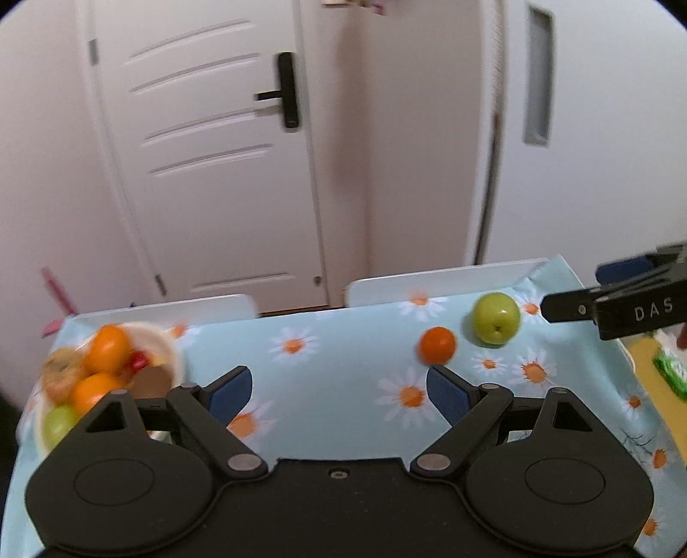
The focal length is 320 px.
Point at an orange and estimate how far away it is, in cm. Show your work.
Pixel: (437, 344)
Edge pixels: (417, 345), (456, 345)
Size in pixels = 456 − 417 = 39 px
Actual size ≈ 3.7 cm
Distance = focal length × actual size ÷ size in pixels = 320 × 3.7 ÷ 39 = 30.4 cm
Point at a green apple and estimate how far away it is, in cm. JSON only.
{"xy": [494, 312], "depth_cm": 29.1}
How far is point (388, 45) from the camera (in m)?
0.554
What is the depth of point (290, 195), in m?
1.163
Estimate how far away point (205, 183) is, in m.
1.082
